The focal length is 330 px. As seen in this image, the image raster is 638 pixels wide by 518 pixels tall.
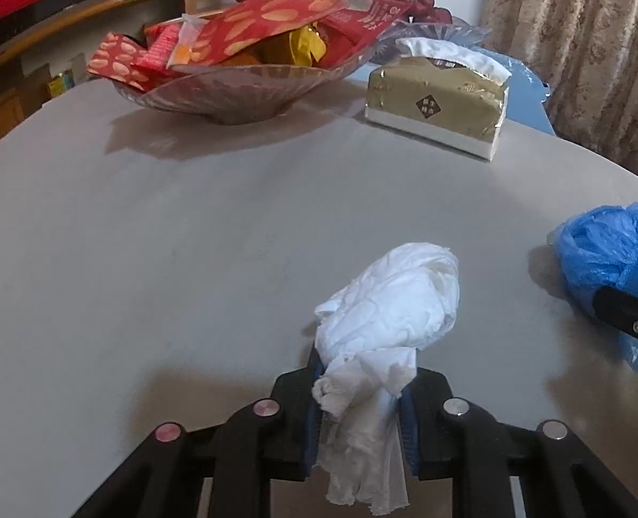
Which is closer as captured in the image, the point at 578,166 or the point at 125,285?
the point at 125,285

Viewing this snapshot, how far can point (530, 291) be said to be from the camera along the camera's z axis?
0.494ft

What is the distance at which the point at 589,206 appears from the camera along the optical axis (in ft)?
0.665

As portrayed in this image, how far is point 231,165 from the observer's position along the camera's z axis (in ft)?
0.769

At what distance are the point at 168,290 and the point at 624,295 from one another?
225 mm

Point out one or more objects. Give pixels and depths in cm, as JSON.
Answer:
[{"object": "grey table", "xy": [144, 244], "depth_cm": 18.0}, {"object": "blue bag", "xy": [622, 254], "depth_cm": 11.2}, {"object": "crumpled white tissue", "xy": [391, 302], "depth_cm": 9.9}, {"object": "gold tissue box", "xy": [437, 102], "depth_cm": 23.0}]

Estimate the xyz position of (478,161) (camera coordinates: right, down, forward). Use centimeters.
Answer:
(12.9, -8.1, 23.8)

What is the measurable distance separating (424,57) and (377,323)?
0.814 feet

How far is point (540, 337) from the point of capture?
131mm

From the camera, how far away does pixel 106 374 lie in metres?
0.124

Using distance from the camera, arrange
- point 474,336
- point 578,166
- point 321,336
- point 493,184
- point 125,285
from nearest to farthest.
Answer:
point 321,336
point 474,336
point 125,285
point 493,184
point 578,166

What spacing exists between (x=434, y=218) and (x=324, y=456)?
0.152 m

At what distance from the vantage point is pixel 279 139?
25.9 centimetres

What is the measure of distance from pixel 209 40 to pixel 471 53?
0.744 ft

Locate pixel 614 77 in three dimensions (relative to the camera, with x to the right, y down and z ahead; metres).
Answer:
(1.532, -0.998, 1.000)

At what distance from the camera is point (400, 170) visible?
0.740 feet

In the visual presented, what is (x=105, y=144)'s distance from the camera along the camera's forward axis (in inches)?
11.24

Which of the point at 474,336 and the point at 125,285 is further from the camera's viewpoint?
the point at 125,285
